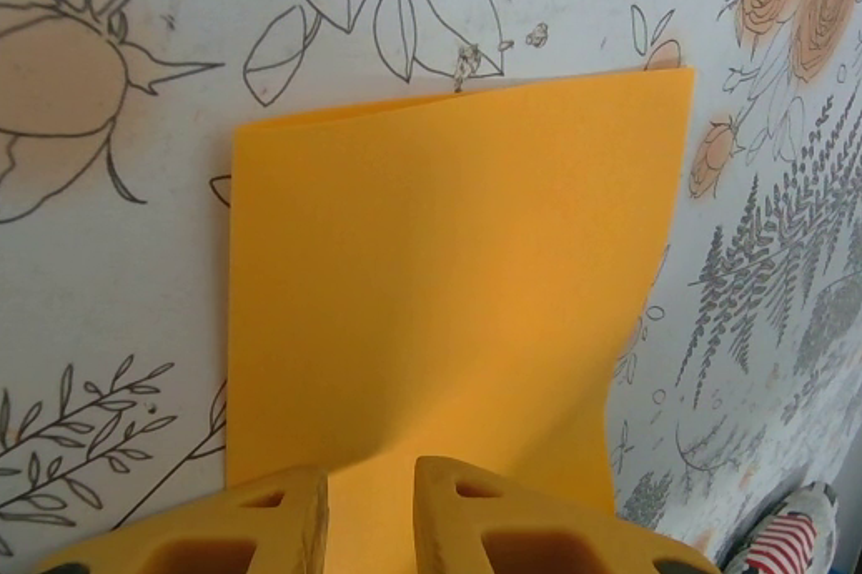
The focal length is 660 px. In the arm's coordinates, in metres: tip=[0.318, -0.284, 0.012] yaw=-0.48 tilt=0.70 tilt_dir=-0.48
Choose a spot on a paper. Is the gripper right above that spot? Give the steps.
Paper: pixel (445, 257)
Spot straight below the gripper: (353, 479)
Offset right in the picture ≈ 0.017 m
Offset up in the picture ≈ 0.032 m
Picture right, in the arm's axes = (cos(yaw), sin(yaw)) = (cos(-0.48), sin(-0.48)) = (0.887, -0.462)
Picture up, in the arm's axes = (-sin(yaw), cos(yaw)) = (0.462, 0.887)
Move = offset right × picture right + offset up × picture up = 0.017 × (0.887, -0.462) + 0.032 × (0.462, 0.887) = (0.030, 0.021) m
Target = tip + move = (0.318, -0.284) + (0.030, 0.021) = (0.348, -0.263) m
Length of the move = √(0.030² + 0.021²) = 0.037 m
Lined up (within 0.02 m)? 0.037 ≥ 0.02, so no
